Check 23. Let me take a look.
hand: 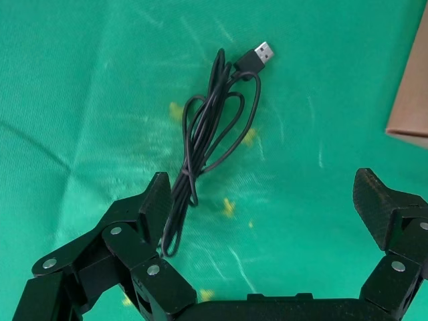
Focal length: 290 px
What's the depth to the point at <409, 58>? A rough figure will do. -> It's 25 cm away.
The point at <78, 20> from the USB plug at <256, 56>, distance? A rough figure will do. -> About 12 cm apart.
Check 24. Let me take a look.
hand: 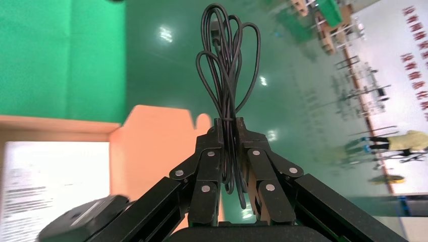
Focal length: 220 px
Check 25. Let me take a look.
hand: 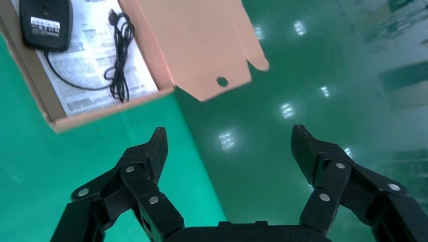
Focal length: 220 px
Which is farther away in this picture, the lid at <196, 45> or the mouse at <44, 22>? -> The lid sits farther back.
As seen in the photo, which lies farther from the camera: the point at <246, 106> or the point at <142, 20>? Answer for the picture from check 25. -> I think the point at <246, 106>.
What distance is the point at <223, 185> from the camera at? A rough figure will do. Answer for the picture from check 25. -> It's roughly 44 cm from the lens.
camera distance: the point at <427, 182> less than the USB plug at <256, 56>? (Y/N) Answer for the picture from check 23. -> N
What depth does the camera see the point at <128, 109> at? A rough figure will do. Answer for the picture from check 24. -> The point at <128, 109> sits about 48 cm away.
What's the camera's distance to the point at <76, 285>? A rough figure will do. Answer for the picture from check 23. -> Looks like 9 cm.
